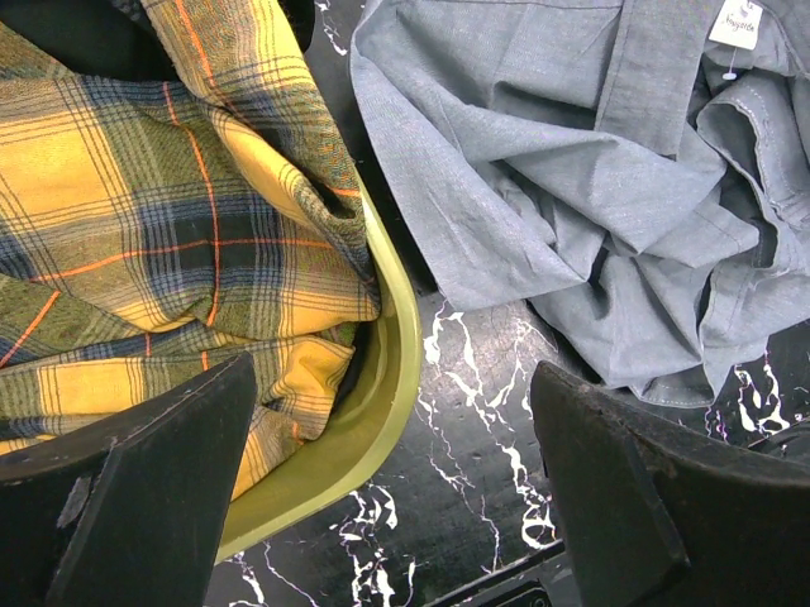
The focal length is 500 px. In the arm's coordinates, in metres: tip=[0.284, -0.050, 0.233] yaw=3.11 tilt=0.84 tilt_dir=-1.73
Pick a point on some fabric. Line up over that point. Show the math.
Fabric: pixel (184, 228)
Where the gripper would land: (361, 332)
Gap right in the image: about -0.093 m
Gap up in the image: about 0.055 m
Image right, in the arm's axes = (cos(yaw), sin(yaw)) = (cos(3.11), sin(3.11)) = (-1.000, 0.032)
Image up, in the arm's axes = (-sin(yaw), cos(yaw)) = (-0.032, -1.000)
Move = gap right * image right + gap up * image up = -0.093 * (-1.000, 0.032) + 0.055 * (-0.032, -1.000) = (0.091, -0.058) m
Goal = tip + move = (0.284, -0.050) + (0.091, -0.058) = (0.375, -0.108) m
Length of the move = sqrt(0.091^2 + (-0.058)^2) = 0.108 m
Lined up already (within 0.02 m)? 0.108 >= 0.02, so no
